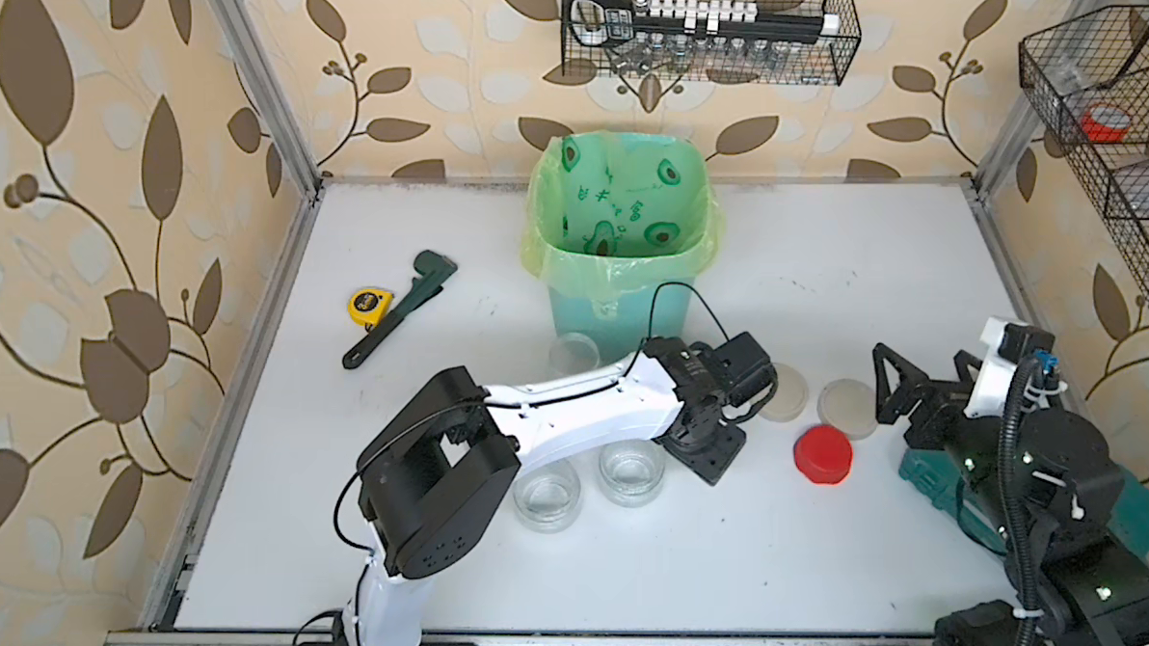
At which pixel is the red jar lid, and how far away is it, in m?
(823, 453), 0.900 m
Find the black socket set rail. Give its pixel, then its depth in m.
(610, 13), 0.840 m
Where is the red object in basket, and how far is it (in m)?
(1096, 132), 0.822 m
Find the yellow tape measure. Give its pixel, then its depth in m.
(366, 306), 1.036 m
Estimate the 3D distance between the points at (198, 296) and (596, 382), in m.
0.665
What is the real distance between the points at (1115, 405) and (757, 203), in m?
0.582
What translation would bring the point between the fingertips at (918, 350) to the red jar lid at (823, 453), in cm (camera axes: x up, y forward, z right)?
-15.5, 17.6, -4.2
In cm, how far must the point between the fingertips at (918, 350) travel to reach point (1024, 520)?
20.1
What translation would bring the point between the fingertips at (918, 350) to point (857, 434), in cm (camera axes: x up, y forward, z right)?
-13.5, 19.2, 0.7
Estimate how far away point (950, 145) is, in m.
1.196
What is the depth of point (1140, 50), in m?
0.859
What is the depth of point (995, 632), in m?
0.656
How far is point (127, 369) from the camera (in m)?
0.824
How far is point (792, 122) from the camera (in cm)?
116.2
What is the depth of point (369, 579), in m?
0.564
